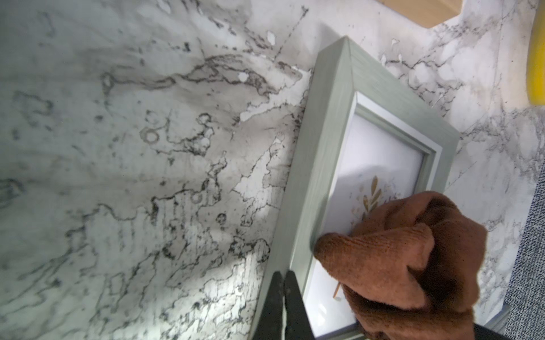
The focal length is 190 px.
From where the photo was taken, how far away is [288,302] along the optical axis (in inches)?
2.81

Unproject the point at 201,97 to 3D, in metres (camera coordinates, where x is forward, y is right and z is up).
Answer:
(0.077, -0.031, 0.029)

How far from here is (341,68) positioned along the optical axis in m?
0.093

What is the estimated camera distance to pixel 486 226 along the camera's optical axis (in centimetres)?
24.3

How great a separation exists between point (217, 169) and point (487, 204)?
32.5 cm

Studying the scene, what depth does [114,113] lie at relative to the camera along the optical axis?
0.066 m

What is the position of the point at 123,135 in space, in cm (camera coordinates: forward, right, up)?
(6.8, -5.5, 1.3)

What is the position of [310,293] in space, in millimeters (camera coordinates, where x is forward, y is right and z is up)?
(121, 21, -72)

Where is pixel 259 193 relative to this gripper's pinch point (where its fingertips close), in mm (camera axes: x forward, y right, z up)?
(1, -9, 40)

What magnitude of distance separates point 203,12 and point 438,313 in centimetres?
17.1

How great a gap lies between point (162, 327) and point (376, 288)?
10.3 cm

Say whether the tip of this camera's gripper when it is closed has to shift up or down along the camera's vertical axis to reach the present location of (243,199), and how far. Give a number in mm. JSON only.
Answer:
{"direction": "up", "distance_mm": 38}

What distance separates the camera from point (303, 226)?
98 millimetres

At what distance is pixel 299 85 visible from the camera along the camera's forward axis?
0.096 m

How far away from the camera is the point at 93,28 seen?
0.060 m

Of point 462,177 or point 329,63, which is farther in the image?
point 462,177

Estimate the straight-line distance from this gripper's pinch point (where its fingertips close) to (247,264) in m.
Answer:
0.017

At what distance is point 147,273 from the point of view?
0.261 feet

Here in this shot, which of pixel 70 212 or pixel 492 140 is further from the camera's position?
pixel 492 140

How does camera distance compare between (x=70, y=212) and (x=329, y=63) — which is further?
(x=329, y=63)

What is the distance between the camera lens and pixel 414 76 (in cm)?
13.0

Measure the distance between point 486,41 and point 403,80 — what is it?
0.123m

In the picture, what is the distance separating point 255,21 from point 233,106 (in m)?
0.035

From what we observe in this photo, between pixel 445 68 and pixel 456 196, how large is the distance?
0.123 metres

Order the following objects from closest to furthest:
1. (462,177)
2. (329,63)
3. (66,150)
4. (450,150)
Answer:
(66,150)
(329,63)
(450,150)
(462,177)

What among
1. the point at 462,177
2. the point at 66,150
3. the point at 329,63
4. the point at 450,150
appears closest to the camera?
the point at 66,150

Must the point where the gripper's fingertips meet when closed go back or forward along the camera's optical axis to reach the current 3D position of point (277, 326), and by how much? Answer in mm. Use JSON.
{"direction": "back", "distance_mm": 33}
